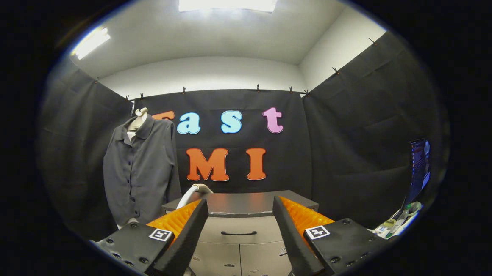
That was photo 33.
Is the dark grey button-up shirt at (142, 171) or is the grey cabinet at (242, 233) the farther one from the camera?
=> dark grey button-up shirt
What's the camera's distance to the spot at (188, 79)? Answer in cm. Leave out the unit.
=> 178.0
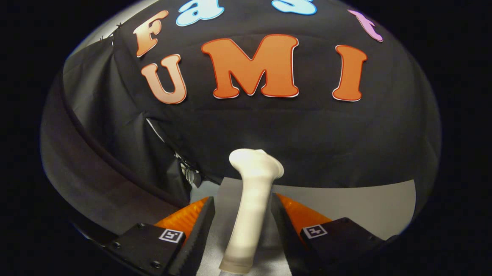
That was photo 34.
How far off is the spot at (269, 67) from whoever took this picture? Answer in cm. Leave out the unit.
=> 38.1
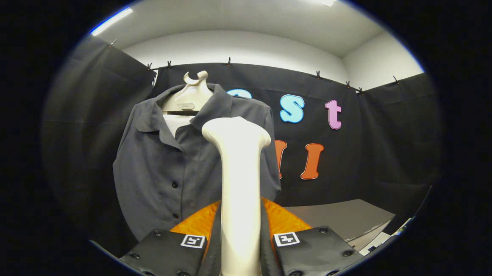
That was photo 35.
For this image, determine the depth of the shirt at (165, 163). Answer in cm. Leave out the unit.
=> 27.8
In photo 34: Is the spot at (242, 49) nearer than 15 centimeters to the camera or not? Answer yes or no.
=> no
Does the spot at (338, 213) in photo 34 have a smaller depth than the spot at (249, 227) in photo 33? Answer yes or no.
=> yes
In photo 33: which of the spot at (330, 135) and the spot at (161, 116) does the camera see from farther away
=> spot at (161, 116)
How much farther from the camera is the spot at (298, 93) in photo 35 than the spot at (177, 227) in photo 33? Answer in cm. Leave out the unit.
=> 98.2
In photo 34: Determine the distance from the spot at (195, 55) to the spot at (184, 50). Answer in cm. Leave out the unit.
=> 5.1
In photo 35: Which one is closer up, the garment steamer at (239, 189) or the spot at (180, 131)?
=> garment steamer at (239, 189)
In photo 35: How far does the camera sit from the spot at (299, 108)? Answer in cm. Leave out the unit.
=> 104.5
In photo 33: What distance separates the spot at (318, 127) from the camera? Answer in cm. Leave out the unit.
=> 127.5
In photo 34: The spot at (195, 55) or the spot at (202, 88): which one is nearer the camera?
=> spot at (195, 55)
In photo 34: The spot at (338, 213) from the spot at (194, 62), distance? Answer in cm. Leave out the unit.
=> 64.8
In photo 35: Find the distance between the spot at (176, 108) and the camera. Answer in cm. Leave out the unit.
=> 32.5
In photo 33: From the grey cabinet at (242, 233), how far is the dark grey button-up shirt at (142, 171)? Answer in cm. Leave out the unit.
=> 50.2
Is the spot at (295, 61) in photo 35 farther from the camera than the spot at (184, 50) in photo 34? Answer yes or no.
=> yes
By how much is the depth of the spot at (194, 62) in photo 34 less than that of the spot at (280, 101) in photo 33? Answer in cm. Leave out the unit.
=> 104.5
